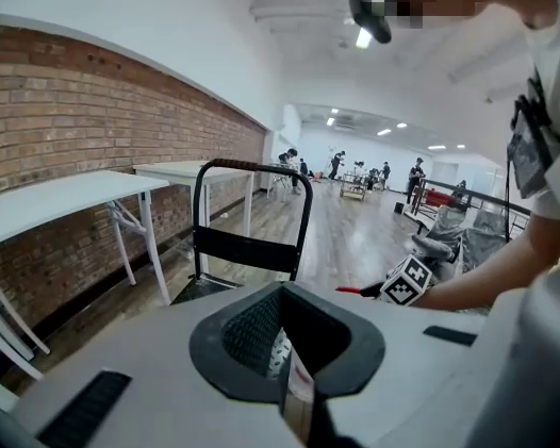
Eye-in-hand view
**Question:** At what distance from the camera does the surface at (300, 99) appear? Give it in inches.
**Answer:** About 108.3in.

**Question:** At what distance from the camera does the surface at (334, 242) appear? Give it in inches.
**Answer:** About 74.2in.

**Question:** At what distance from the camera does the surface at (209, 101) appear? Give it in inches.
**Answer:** About 49.7in.

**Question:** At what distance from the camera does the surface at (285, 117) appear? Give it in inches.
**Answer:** About 126.4in.

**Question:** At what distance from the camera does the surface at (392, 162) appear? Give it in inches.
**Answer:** About 167.4in.

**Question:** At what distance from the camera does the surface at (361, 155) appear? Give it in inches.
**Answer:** About 175.7in.

